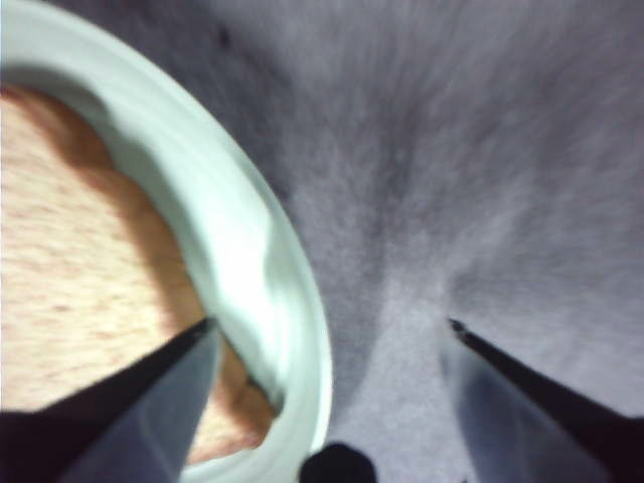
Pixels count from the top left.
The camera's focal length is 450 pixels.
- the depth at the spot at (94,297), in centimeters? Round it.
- around 15 cm
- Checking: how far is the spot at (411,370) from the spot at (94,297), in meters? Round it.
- around 0.11 m
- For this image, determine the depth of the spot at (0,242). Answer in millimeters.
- around 152 mm
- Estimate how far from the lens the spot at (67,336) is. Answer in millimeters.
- around 157 mm
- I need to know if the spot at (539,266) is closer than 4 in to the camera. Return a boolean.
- false
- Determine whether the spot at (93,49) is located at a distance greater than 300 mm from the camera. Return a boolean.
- false
